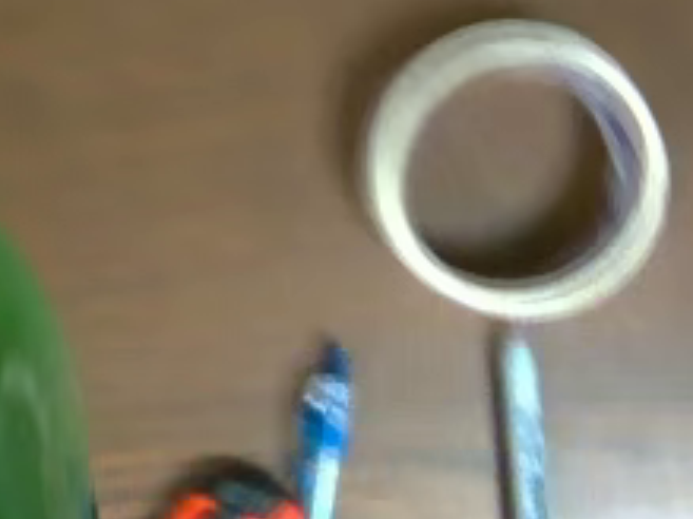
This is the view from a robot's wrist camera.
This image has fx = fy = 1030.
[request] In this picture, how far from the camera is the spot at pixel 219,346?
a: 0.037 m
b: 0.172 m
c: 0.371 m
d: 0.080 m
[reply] c
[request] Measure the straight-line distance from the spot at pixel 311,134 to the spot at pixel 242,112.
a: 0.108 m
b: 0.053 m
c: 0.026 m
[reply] c
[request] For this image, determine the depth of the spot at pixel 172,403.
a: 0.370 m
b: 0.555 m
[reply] a
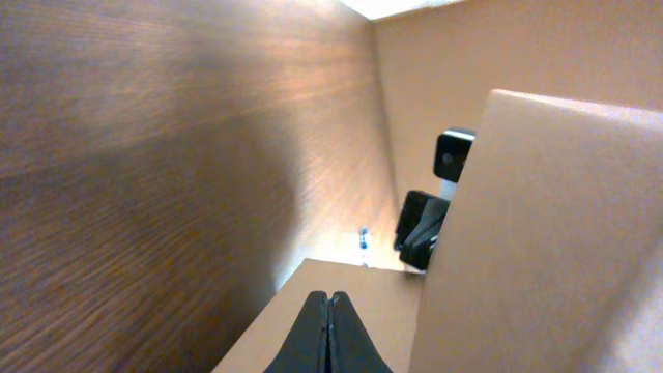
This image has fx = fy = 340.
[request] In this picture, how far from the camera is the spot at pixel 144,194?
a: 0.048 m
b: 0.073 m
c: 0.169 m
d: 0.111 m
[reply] c
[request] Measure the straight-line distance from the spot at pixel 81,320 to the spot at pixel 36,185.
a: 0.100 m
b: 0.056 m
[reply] b
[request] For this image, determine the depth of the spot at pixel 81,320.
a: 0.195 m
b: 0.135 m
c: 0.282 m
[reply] b
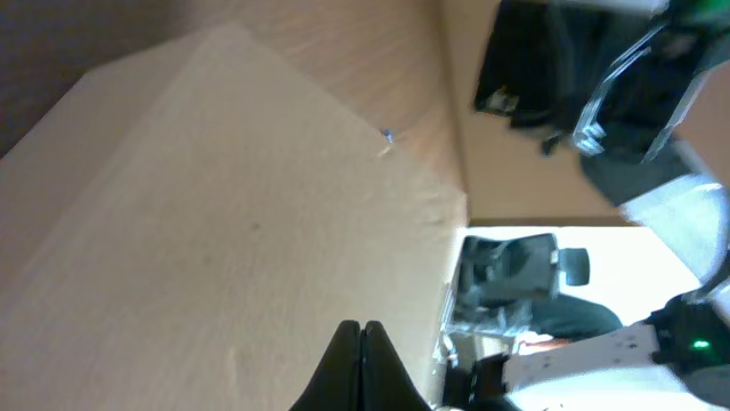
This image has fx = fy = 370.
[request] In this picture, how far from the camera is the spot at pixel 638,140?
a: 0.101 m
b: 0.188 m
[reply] b
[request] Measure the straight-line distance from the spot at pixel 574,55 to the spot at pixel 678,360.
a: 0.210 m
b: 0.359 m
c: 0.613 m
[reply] b
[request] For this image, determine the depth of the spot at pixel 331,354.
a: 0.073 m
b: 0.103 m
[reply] a
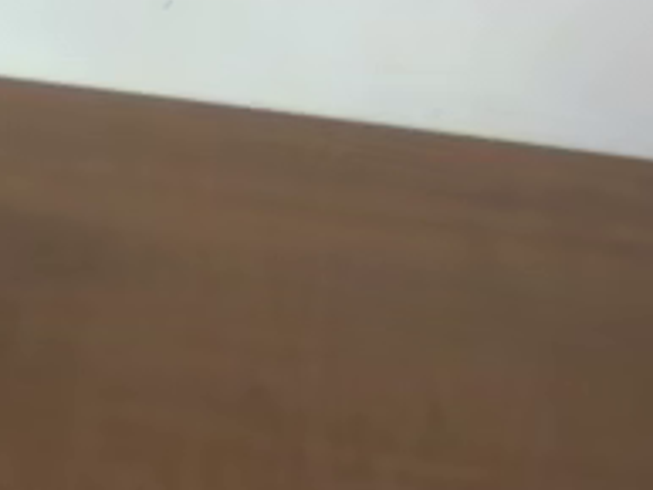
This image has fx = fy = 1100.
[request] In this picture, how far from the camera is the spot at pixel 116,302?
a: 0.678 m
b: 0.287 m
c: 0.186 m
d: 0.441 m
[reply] d
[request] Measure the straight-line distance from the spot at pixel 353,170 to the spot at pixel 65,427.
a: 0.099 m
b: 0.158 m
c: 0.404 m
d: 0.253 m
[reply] d
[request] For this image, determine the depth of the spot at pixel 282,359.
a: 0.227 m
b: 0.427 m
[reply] b
